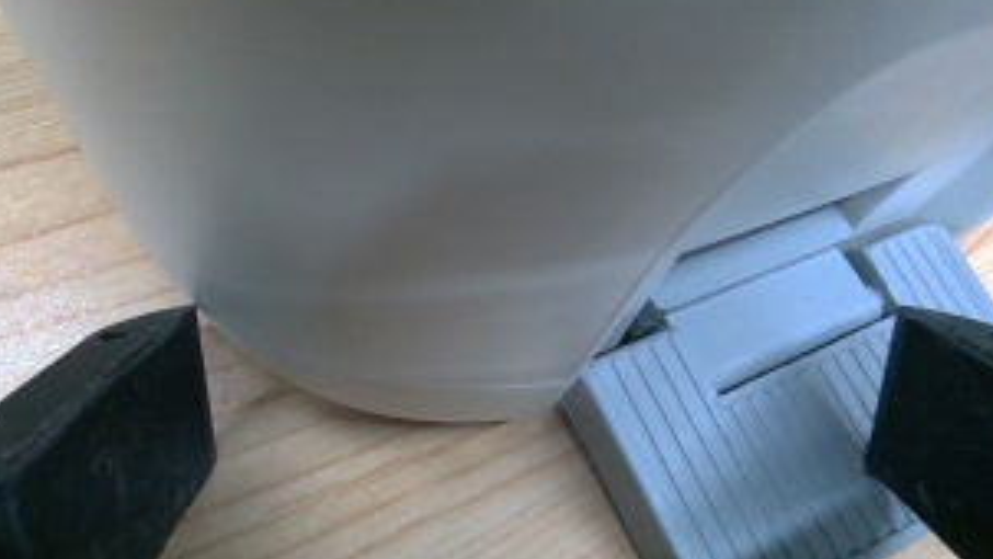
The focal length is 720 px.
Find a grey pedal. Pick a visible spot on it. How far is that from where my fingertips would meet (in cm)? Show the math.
Where the fingertips would meet: at (528, 343), depth ≈ 11.4 cm
Grey pedal: at (754, 452), depth ≈ 9.7 cm
Ahead = object depth - fingertip depth = 9.7 - 11.4 = -1.7 cm
Right of the fingertips ≈ 2.9 cm
Down from the fingertips ≈ 1.4 cm
Total distance = √(ahead² + right² + down²) = √((-1.7)² + 2.9² + 1.4²) = 3.6 cm
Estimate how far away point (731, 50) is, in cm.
4.4
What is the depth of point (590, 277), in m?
0.067
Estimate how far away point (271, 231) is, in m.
0.063
